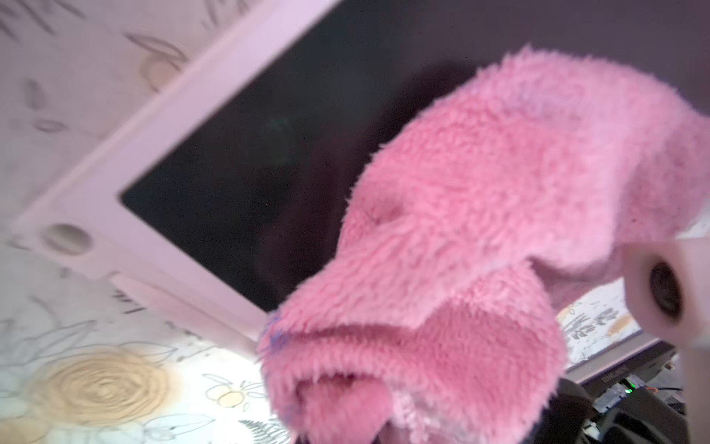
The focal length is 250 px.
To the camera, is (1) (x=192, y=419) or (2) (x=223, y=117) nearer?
(2) (x=223, y=117)

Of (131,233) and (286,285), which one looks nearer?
(131,233)

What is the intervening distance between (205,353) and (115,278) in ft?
0.131

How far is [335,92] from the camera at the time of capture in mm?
66

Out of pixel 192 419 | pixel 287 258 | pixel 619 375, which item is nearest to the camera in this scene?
pixel 287 258

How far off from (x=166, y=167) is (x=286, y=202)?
0.101 ft

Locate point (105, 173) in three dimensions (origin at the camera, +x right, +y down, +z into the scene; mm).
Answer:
(-58, -12, 60)

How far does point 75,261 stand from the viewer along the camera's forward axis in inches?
2.61

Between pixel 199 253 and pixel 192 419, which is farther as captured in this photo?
pixel 192 419

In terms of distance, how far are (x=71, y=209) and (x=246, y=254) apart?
4.2 centimetres

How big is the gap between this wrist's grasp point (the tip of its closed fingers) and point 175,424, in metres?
0.080

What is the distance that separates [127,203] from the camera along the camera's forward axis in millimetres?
64

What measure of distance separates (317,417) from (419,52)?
0.091 m

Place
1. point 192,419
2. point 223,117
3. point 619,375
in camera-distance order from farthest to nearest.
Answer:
point 619,375
point 192,419
point 223,117

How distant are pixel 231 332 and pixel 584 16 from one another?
0.148m

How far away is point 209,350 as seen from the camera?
0.093m

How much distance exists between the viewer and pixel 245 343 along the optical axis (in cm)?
9.7

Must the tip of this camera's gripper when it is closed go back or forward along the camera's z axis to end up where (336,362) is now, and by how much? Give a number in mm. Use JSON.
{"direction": "back", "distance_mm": 31}

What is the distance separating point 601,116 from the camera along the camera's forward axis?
6.1 cm

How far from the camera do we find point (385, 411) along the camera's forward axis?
0.207ft

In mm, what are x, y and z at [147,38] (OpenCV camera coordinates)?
(-42, -37, 52)

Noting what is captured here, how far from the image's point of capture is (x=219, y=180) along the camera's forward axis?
68 millimetres

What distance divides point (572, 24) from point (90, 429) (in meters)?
0.208

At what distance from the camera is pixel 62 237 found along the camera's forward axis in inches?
2.47

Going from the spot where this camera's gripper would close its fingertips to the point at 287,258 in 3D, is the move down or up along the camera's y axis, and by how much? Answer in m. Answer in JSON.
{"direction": "up", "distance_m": 0.041}

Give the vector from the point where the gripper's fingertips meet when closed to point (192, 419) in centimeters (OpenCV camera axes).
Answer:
(-6.8, 2.7, 1.2)

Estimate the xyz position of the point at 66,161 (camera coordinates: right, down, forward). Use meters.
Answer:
(-0.064, -0.014, 0.057)
